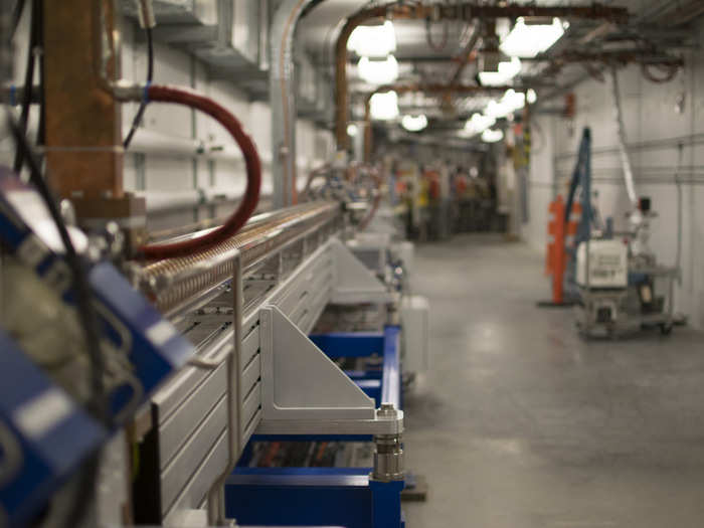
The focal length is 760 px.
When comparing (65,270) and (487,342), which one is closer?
(65,270)

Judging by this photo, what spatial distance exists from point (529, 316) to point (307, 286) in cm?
468

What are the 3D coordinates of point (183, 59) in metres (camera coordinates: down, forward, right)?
(-1.39, 5.17, -1.15)

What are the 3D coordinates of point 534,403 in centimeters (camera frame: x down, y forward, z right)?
(80, 436, 105)

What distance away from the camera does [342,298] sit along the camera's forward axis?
3785mm

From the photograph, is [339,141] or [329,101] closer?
[339,141]

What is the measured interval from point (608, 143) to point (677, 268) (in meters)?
3.34

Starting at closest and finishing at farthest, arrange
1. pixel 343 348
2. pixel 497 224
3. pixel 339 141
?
1. pixel 343 348
2. pixel 339 141
3. pixel 497 224

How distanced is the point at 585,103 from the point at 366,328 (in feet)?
23.5

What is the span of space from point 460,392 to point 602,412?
84 centimetres

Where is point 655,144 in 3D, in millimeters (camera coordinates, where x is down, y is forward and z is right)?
(-1183, 7520, 2997)

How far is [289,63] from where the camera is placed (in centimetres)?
384

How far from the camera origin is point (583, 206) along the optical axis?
272 inches

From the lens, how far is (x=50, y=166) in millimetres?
973

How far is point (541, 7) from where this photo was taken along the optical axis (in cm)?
492

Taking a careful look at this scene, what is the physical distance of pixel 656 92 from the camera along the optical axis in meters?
7.51

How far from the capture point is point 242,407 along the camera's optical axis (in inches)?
57.2

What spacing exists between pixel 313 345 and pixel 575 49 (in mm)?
6097

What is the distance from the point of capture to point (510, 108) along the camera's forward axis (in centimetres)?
856

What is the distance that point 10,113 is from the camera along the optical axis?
64 cm

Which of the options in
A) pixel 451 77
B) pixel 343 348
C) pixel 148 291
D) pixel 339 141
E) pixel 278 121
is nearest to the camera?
pixel 148 291

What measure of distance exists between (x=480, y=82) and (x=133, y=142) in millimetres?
3714

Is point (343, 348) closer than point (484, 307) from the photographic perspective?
Yes
